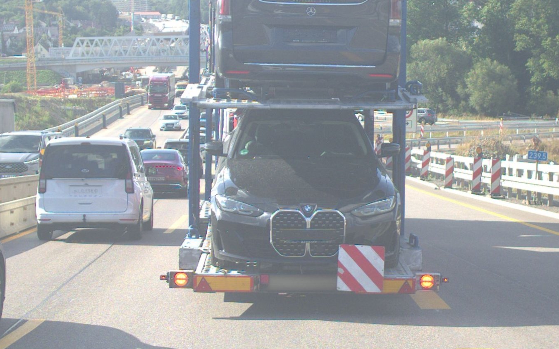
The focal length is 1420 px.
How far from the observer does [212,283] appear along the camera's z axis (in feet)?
42.7

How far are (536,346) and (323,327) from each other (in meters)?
2.13

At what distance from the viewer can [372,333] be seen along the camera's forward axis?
41.1 ft

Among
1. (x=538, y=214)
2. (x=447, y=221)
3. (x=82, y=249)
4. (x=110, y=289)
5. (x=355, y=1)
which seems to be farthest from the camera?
(x=538, y=214)

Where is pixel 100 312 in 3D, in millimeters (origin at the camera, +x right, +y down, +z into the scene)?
(-1749, 1344, 13876)

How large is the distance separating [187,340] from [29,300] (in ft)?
11.9

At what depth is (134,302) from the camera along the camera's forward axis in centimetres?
1467

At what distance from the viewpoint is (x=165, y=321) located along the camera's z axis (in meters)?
13.2

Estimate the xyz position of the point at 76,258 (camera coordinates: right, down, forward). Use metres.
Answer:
(-2.97, 1.23, 20.72)

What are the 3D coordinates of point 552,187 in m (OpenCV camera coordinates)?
(7.09, 0.33, 36.78)

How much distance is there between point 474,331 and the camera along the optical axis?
12.4 metres

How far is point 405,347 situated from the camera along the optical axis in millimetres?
11252

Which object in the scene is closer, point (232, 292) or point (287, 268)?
point (232, 292)

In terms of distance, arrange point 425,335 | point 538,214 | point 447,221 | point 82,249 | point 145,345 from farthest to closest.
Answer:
1. point 538,214
2. point 447,221
3. point 82,249
4. point 425,335
5. point 145,345

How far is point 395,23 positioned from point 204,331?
342 cm

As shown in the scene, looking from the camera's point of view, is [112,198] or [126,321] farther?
[112,198]

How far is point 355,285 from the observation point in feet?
42.3

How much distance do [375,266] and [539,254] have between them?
927 centimetres

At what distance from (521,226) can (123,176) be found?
8.99m

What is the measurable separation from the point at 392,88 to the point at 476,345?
11.3 feet

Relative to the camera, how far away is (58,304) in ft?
47.7

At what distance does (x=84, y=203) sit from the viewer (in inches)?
945

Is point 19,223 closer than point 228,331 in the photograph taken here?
No
